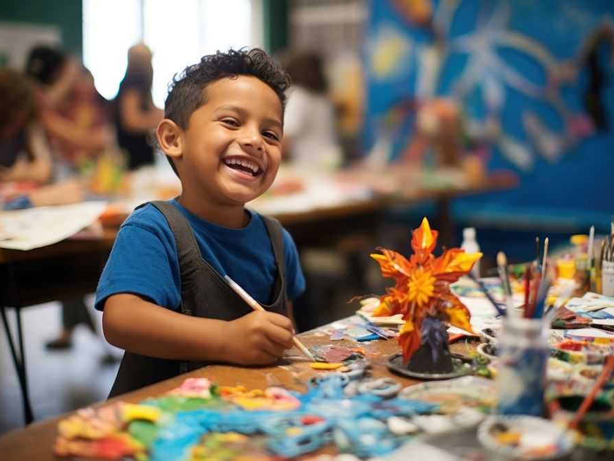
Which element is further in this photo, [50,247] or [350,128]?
[350,128]

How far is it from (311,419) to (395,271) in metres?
0.31

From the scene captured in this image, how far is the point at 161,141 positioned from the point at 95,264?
1137 mm

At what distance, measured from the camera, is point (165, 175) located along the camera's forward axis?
4094 mm

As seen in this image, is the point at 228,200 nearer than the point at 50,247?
Yes

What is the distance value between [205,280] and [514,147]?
4.90 meters

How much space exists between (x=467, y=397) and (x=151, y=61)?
3.95 metres

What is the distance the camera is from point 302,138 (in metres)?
5.04

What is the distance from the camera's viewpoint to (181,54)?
23.1ft

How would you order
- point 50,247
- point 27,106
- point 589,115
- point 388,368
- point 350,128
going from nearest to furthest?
point 388,368
point 50,247
point 27,106
point 589,115
point 350,128

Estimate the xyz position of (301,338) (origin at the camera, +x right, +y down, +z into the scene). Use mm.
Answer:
(-11, 208, 1292)

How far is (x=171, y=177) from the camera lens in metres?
4.02

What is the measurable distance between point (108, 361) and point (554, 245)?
3695 millimetres

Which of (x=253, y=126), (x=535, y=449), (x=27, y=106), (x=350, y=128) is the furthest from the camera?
(x=350, y=128)

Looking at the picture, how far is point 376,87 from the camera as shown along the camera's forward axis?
6.59 metres

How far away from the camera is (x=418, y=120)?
247 inches

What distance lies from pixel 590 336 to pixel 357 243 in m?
2.76

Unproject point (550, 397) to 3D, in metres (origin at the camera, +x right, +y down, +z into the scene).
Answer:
(0.34, 0.23, 0.93)

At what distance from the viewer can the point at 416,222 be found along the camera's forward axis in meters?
6.40

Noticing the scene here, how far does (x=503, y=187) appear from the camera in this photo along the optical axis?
5520 millimetres

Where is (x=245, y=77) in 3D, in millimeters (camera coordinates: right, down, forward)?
(-128, -319, 1388)

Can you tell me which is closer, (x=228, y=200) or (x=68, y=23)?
(x=228, y=200)

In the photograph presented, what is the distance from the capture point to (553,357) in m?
1.14
